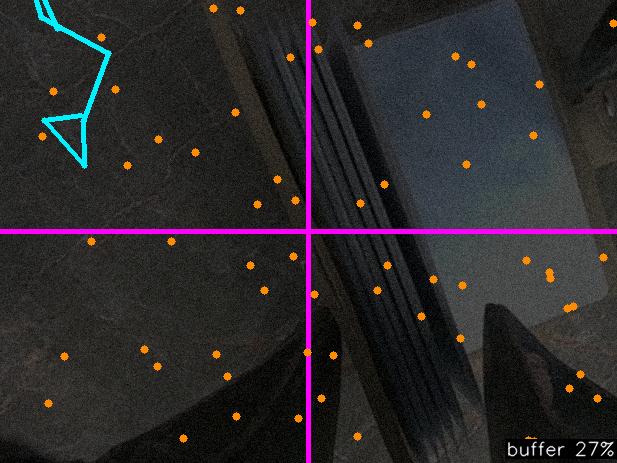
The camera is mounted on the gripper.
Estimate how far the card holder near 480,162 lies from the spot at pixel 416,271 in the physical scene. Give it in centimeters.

They're about 6.8 centimeters apart.

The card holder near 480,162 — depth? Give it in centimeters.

Its depth is about 19.5 centimeters.

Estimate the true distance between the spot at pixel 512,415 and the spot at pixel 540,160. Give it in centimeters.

About 12.1 centimeters apart.

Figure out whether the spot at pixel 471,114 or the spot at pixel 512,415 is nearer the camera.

It's the spot at pixel 512,415.

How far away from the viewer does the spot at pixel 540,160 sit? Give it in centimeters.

Around 19.8 centimeters.

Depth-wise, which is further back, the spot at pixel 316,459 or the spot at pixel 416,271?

The more distant is the spot at pixel 416,271.

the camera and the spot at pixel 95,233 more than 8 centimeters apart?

Yes.

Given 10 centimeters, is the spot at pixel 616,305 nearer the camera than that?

No.

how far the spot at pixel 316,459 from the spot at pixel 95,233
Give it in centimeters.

Estimated: 10.6 centimeters.

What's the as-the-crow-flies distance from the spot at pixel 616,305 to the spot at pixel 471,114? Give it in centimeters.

8.2 centimeters or so.

